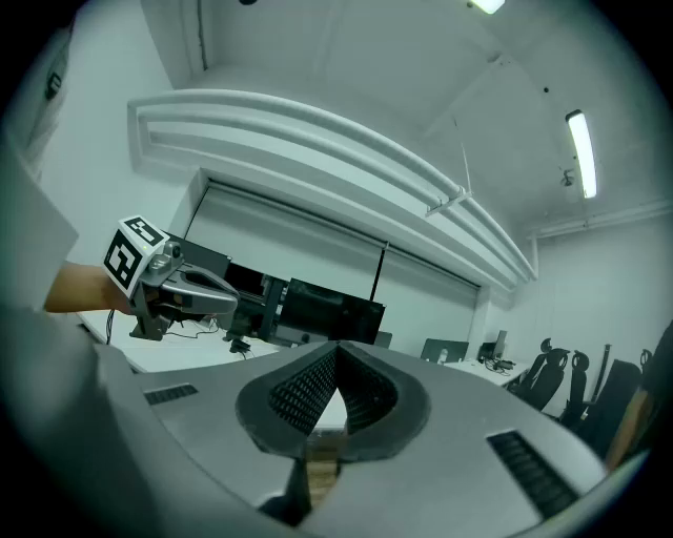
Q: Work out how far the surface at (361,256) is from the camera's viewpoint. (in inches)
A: ~58.9 in
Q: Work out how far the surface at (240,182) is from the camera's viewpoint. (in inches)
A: ~43.9 in
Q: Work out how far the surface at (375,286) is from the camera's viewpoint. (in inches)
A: ~59.2 in
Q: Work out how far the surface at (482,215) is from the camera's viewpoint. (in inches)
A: ~37.8 in
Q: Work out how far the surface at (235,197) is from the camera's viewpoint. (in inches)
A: ~48.8 in
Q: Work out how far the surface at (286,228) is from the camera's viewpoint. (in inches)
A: ~52.8 in
